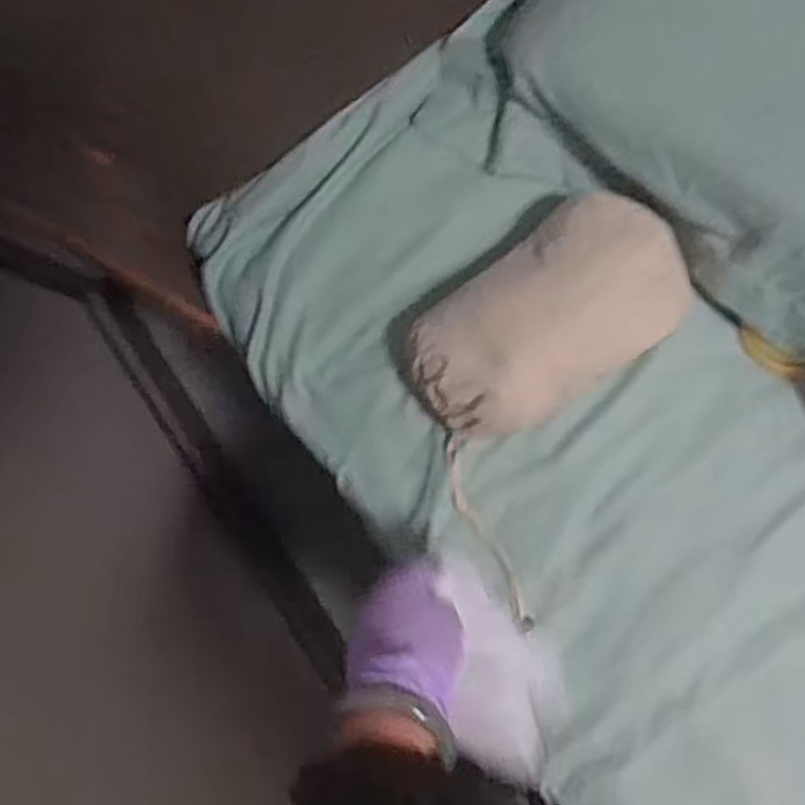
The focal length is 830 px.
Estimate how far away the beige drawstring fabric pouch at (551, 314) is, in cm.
62.0
